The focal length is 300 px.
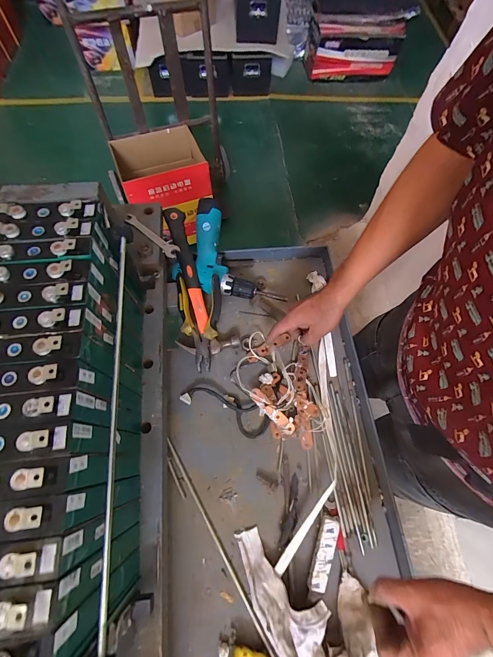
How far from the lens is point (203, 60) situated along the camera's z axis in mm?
1807

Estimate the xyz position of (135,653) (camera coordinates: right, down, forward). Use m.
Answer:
(-0.143, 0.418, 0.385)

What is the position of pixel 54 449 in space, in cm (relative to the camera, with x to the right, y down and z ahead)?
(-18.1, 11.4, 28.2)

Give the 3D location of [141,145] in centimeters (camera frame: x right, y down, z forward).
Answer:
(-43.8, -76.4, 124.7)

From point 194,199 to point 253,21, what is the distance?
4.496 ft

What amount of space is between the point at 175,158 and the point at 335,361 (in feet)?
4.229

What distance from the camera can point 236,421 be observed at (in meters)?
0.579

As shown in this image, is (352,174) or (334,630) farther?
(352,174)

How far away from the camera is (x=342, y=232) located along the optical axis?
4.736ft

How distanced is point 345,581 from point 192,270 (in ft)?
2.007

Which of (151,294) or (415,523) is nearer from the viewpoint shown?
(151,294)

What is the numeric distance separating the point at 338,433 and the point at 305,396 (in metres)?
0.091

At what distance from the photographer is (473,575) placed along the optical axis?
886mm

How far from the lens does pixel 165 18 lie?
100.0 cm

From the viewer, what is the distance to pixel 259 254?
0.711 m

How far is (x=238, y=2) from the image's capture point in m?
1.667

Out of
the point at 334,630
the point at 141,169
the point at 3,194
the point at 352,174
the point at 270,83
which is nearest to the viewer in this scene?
the point at 3,194

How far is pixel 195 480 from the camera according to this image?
1.748 feet

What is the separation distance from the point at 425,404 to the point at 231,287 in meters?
0.425

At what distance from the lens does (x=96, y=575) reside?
30.1cm

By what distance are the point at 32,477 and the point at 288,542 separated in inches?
16.22

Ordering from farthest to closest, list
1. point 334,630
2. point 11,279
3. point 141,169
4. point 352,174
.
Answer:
point 352,174 > point 141,169 > point 334,630 > point 11,279

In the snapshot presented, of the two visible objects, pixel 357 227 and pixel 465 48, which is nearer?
pixel 465 48
